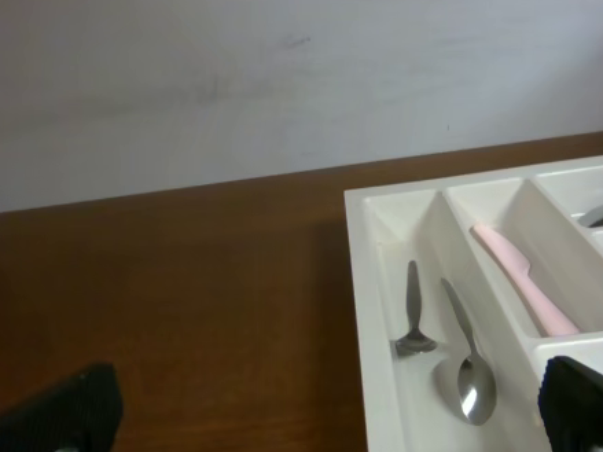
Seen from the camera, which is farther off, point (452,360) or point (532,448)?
point (452,360)

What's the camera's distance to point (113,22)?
about 0.543 m

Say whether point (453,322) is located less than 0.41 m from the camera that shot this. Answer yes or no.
yes

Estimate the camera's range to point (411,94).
about 0.563 m

